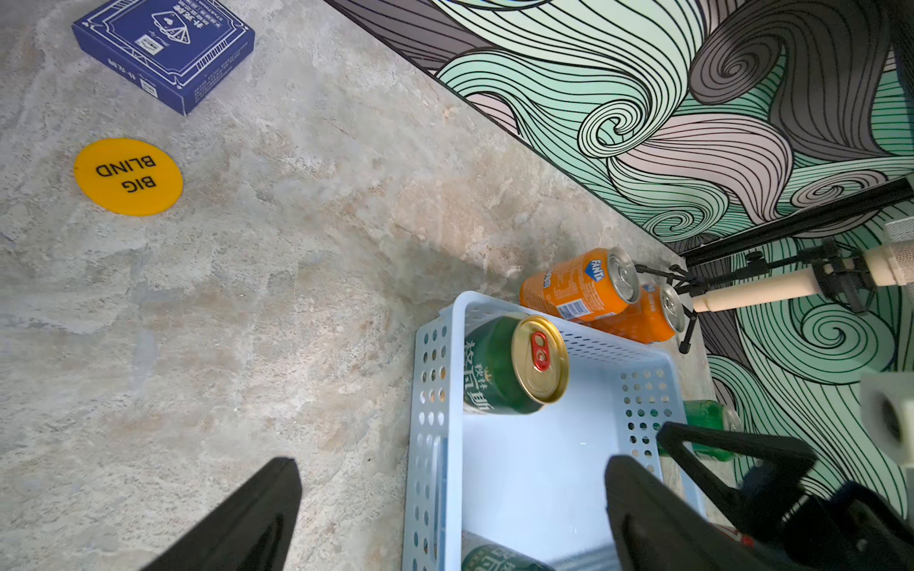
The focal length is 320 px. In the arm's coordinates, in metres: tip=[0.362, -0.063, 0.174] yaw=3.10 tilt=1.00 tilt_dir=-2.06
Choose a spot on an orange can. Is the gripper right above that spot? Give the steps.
Orange can: pixel (588, 288)
Where the gripper would land: (316, 449)
Offset right in the image ≈ 0.210 m
Offset up in the image ≈ 0.130 m
Image right, in the arm's axes = (cos(yaw), sin(yaw)) = (cos(3.10), sin(3.10)) = (-0.999, 0.042)
Image up, in the arm's axes = (-sin(yaw), cos(yaw)) = (-0.042, -0.999)
Move = offset right * image right + offset up * image up = 0.210 * (-0.999, 0.042) + 0.130 * (-0.042, -0.999) = (-0.215, -0.121) m
New position = tip + move = (0.362, -0.063) + (-0.215, -0.121) = (0.147, -0.184) m
Length of the move = sqrt((-0.215)^2 + (-0.121)^2) = 0.247 m
Lined up (within 0.02 m)? 0.247 >= 0.02, so no
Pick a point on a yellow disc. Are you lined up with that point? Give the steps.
Yellow disc: pixel (128, 175)
Where the gripper would land: (316, 449)
Offset right in the image ≈ -0.139 m
Offset up in the image ≈ 0.151 m
Image right, in the arm's axes = (cos(yaw), sin(yaw)) = (cos(3.10), sin(3.10)) = (-0.999, 0.042)
Image up, in the arm's axes = (-sin(yaw), cos(yaw)) = (-0.042, -0.999)
Move = offset right * image right + offset up * image up = -0.139 * (-0.999, 0.042) + 0.151 * (-0.042, -0.999) = (0.133, -0.157) m
New position = tip + move = (0.362, -0.063) + (0.133, -0.157) = (0.495, -0.220) m
Length of the move = sqrt(0.133^2 + (-0.157)^2) = 0.206 m
Lined up (within 0.02 m)? 0.206 >= 0.02, so no
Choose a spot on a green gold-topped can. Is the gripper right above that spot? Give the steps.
Green gold-topped can: pixel (515, 351)
Where the gripper would land: (316, 449)
Offset right in the image ≈ 0.085 m
Offset up in the image ≈ 0.054 m
Image right, in the arm's axes = (cos(yaw), sin(yaw)) = (cos(3.10), sin(3.10)) = (-0.999, 0.042)
Image up, in the arm's axes = (-sin(yaw), cos(yaw)) = (-0.042, -0.999)
Move = offset right * image right + offset up * image up = 0.085 * (-0.999, 0.042) + 0.054 * (-0.042, -0.999) = (-0.087, -0.050) m
New position = tip + move = (0.362, -0.063) + (-0.087, -0.050) = (0.275, -0.113) m
Length of the move = sqrt((-0.087)^2 + (-0.050)^2) = 0.100 m
Lined up (within 0.02 m)? 0.100 >= 0.02, so no
